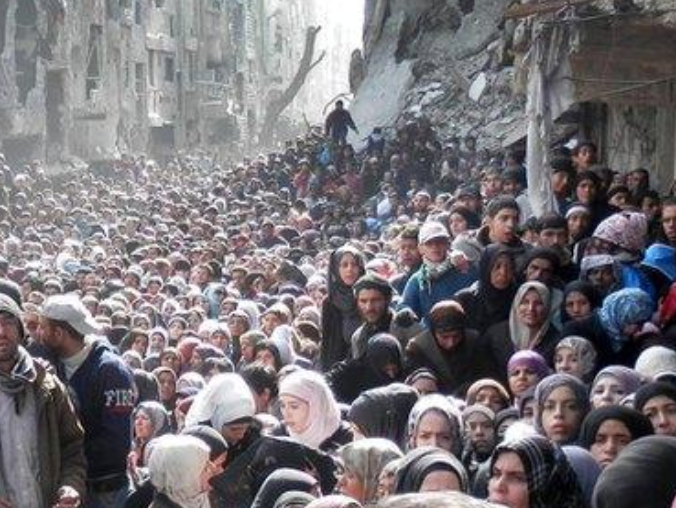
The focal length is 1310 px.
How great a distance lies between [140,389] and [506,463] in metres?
4.49

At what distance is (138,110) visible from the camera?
50021 mm

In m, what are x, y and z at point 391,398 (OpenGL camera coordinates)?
(0.26, -0.73, -6.82)

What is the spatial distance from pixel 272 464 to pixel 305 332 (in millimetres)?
4987

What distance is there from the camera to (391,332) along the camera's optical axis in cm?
867

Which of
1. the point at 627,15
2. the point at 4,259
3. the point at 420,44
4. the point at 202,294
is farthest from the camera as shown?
the point at 420,44

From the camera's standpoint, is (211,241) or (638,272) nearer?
(638,272)

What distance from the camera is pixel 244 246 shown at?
19.2 meters

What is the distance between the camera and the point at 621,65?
12.6m

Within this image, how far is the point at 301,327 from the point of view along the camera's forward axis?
36.2 feet

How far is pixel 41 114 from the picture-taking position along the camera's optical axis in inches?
1484

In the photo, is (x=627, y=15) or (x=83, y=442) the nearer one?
(x=83, y=442)

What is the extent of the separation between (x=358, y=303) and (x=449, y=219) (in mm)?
4349

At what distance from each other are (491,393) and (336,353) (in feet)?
10.8

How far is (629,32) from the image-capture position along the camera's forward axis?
39.6 ft

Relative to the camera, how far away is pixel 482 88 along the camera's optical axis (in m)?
29.0

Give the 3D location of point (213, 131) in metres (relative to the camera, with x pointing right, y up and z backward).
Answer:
(-6.09, 6.02, -64.20)

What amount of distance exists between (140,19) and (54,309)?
45764 mm

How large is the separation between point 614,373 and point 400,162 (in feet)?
63.3

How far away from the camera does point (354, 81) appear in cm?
3869

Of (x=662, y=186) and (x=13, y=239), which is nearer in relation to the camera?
(x=662, y=186)

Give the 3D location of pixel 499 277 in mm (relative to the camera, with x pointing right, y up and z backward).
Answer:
(1044, -154, -8940)

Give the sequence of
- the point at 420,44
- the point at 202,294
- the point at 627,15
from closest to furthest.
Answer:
the point at 627,15 < the point at 202,294 < the point at 420,44
